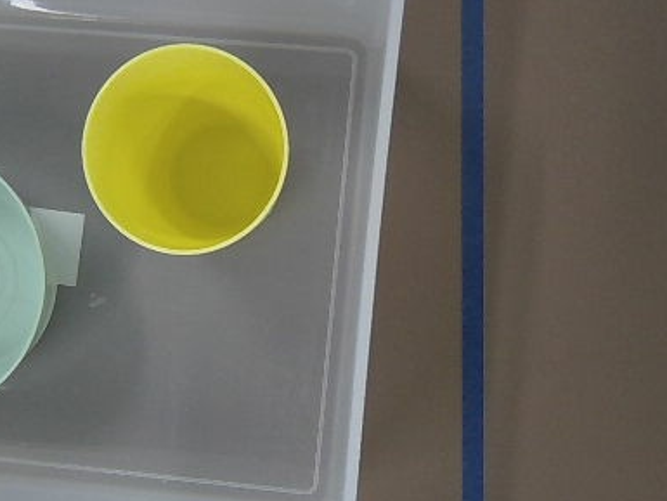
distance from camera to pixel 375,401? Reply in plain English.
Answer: The range from the camera to pixel 375,401 is 37.2 centimeters.
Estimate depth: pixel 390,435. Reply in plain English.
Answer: The estimated depth of pixel 390,435 from the camera is 37.1 centimeters.
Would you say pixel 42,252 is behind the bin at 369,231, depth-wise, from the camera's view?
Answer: yes
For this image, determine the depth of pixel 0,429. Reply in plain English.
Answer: Along the camera's viewing axis, pixel 0,429 is 37.6 centimeters out.
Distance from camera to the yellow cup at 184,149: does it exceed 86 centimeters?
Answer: no
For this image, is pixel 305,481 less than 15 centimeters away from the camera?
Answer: no
